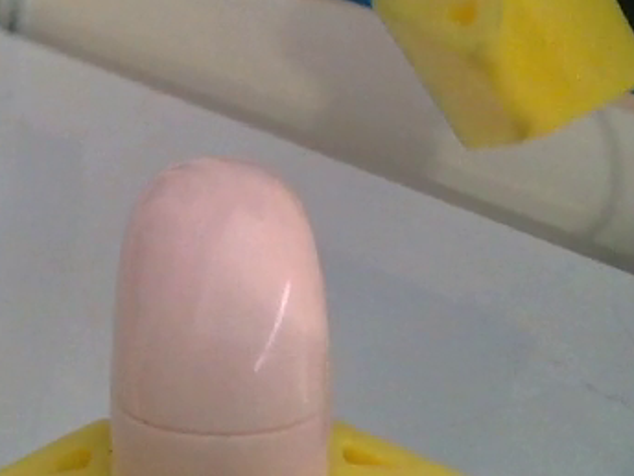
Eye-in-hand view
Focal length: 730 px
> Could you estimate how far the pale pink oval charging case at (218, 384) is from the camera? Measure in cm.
approx. 5.9 centimetres
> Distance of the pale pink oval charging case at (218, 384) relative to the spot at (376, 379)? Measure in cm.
approx. 36.0 centimetres
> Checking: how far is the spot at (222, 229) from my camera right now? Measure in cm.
approx. 6.2 centimetres
